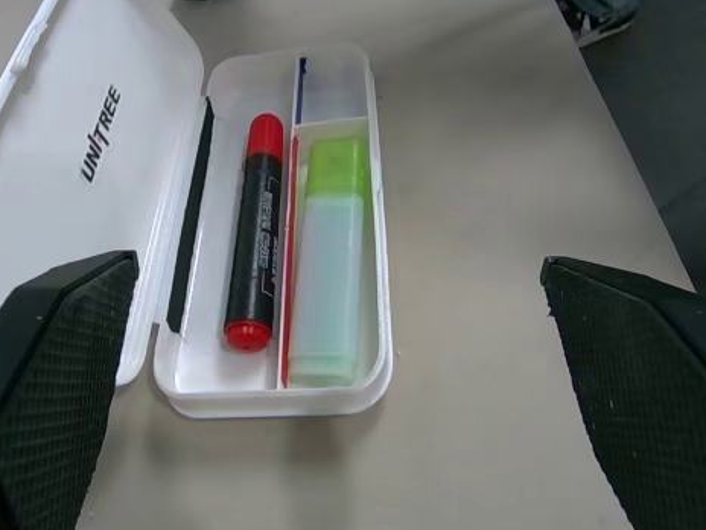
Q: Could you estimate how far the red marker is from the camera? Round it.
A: Approximately 9 inches
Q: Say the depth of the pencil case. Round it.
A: Approximately 8 inches
